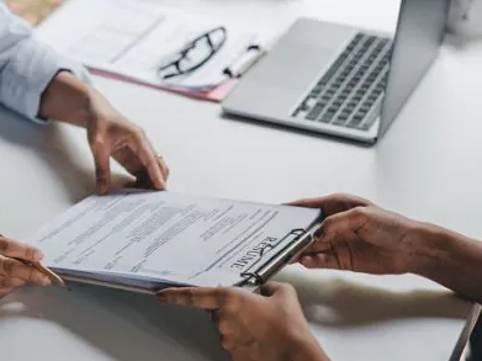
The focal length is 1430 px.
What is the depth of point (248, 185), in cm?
159.8
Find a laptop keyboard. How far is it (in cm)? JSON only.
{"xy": [350, 85], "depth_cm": 175.3}
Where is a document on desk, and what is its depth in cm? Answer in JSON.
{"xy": [169, 238], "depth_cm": 147.3}
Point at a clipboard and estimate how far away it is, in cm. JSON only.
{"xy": [249, 276], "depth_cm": 139.2}
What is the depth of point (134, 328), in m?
1.423
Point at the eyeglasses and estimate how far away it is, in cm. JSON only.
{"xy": [194, 54], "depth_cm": 183.1}
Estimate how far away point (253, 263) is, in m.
1.409
